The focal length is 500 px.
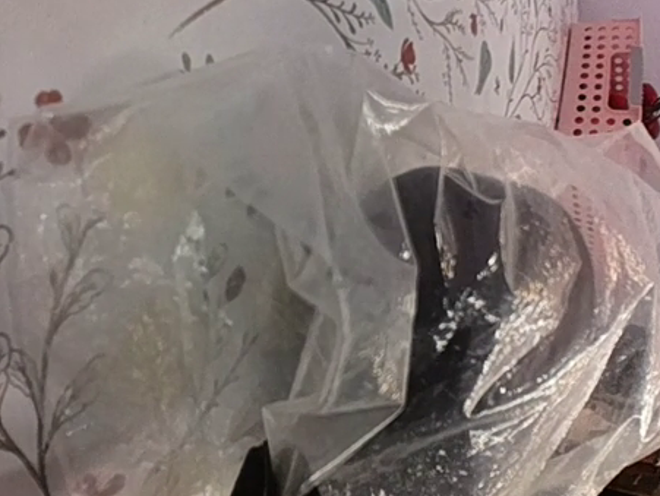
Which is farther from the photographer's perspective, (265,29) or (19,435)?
(265,29)

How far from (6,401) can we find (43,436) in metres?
0.011

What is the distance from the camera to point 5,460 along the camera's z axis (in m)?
0.071

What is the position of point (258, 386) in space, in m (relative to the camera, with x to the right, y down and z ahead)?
(-0.018, 0.035, 0.122)

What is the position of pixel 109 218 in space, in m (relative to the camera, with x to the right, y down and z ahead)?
(-0.039, -0.005, 0.083)

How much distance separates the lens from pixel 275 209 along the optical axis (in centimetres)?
11.6

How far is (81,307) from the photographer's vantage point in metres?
0.081

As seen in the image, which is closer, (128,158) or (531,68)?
(128,158)

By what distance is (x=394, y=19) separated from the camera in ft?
0.505

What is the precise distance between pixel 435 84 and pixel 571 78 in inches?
13.63

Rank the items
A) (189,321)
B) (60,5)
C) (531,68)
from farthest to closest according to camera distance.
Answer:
(531,68), (189,321), (60,5)

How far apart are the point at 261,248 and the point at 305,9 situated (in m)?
0.061

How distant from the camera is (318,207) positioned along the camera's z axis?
125 millimetres

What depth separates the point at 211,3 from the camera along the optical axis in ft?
0.301

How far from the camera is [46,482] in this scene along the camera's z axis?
7.9 centimetres

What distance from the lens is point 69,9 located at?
0.222 ft
